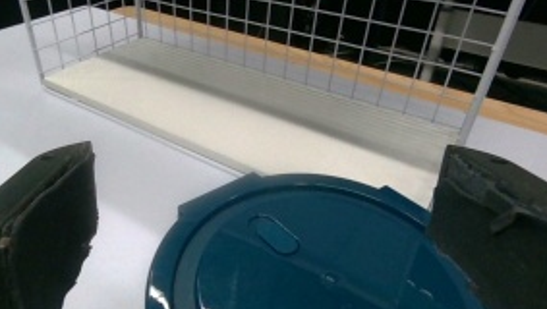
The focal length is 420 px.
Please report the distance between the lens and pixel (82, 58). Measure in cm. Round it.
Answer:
I'd say 49 centimeters.
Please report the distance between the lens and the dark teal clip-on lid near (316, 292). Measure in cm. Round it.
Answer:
I'd say 17 centimeters.
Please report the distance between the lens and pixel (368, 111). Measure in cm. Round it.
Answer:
I'd say 42 centimeters.
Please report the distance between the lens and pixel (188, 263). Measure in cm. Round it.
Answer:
I'd say 18 centimeters.
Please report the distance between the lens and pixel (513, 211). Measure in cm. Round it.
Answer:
I'd say 8 centimeters.
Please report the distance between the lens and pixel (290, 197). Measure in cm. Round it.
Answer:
I'd say 22 centimeters.
